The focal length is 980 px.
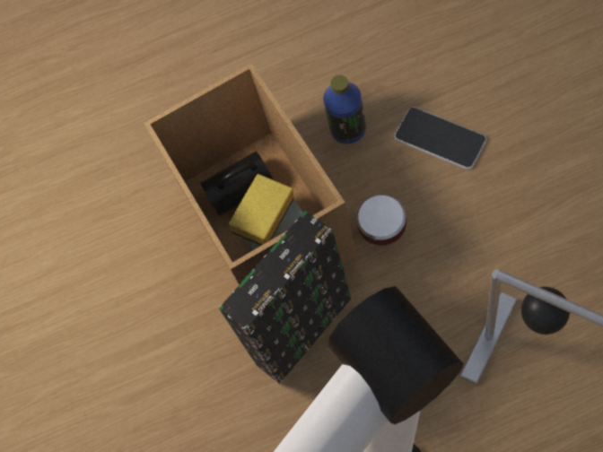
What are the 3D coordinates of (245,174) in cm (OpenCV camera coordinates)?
(-9.7, -8.9, 170.2)

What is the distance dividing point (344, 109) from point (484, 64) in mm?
312

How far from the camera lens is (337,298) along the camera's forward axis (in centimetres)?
159.5

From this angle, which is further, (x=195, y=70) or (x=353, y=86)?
(x=195, y=70)

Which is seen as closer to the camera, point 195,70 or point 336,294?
point 336,294

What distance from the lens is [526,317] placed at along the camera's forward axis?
1340 mm

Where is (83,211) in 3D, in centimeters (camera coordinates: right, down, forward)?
(-39.5, -2.7, 179.6)

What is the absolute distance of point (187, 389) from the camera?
5.364 feet

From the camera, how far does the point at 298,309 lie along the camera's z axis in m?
1.47

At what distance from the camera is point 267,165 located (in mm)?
1779

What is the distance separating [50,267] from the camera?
175.9cm

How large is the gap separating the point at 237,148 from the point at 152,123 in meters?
0.23

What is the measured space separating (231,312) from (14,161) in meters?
0.70

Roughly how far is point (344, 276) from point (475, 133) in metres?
0.39

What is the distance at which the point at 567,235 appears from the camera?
165.2 centimetres

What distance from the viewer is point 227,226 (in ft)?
5.71
